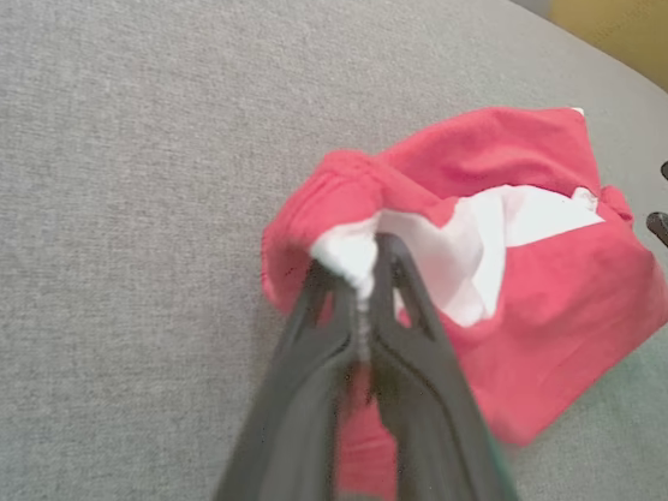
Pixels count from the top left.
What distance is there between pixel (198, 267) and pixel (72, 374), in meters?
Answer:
Approximately 0.058 meters
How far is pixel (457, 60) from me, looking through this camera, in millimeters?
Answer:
Approximately 412 millimeters
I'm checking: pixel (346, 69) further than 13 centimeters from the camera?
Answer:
Yes
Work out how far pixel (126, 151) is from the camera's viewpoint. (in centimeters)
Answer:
Approximately 22.8 centimeters
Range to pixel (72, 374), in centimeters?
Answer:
Approximately 18.8 centimeters
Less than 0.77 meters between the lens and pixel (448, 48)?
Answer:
Yes
